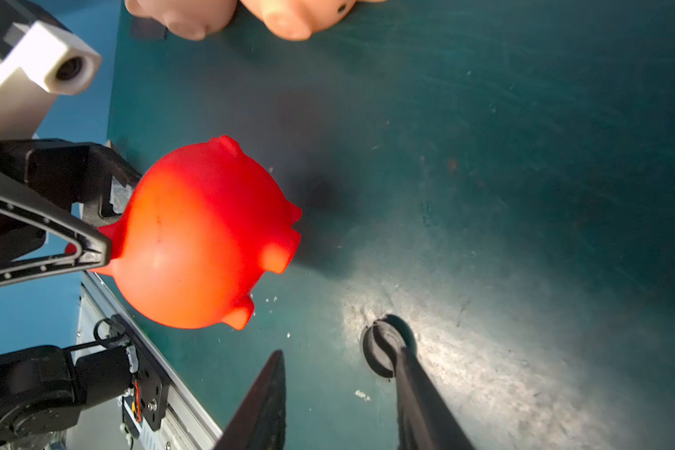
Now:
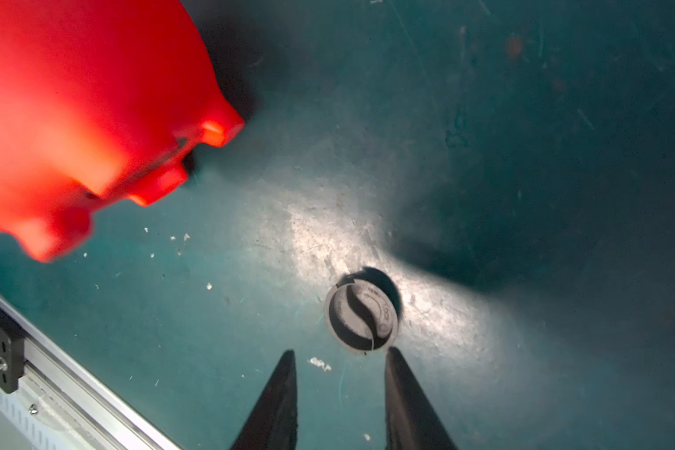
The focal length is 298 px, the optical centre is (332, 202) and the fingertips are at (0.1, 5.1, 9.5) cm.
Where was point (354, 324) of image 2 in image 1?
[382, 358]
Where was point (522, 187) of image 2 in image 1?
[474, 248]
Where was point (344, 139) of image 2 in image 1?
[365, 226]
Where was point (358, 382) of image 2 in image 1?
[389, 409]
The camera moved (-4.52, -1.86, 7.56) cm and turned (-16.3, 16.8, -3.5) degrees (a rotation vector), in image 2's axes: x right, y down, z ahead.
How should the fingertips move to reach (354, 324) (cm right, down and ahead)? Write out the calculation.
In image 1: (382, 358)
Lens distortion: small
Corrected for the turn = (382, 358) rotated by (16.3, -16.8, 3.5) degrees = (287, 261)
Disparity in x = 287 - 354 = -67 px
Pixels from centre = 287 - 332 = -45 px
Depth = (focal length × move right - pixels from centre × move ahead) / disparity = (298 × (-4.52) - (-45) × 7.56) / (-67) = (-1346.96 - (-340.2)) / (-67) = -1006.76 / (-67) = 15.0 cm
Right of the camera ≈ 1.1 cm
Down from the camera ≈ 5.8 cm
From the fingertips = (right, down, depth) - fingertips = (1.1, 5.8, 15.0) - (0.1, 5.1, 9.5) = (1.0, 0.7, 5.5) cm
Between the fingers? no
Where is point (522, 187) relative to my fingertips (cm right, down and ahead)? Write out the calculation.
In image 1: (474, 248)
Lens distortion: small
Corrected for the turn = (474, 248) rotated by (16.3, -16.8, 3.5) degrees = (376, 167)
Disparity in x = 376 - 522 = -146 px
Pixels from centre = 376 - 332 = 44 px
Depth = (focal length × move right - pixels from centre × move ahead) / disparity = (298 × (-4.52) - 44 × 7.56) / (-146) = (-1346.96 - 332.64) / (-146) = -1679.6 / (-146) = 11.5 cm
Right of the camera = (x - centre x) × depth / focal length = (522 - 332) × 11.5 / 298 = 7.3 cm
Down from the camera = (y - centre y) × depth / focal length = (187 - 202) × 11.5 / 298 = -0.6 cm
From the fingertips = (right, down, depth) - fingertips = (7.3, -0.6, 11.5) - (0.1, 5.1, 9.5) = (7.2, -5.7, 2.0) cm
Between the fingers? no
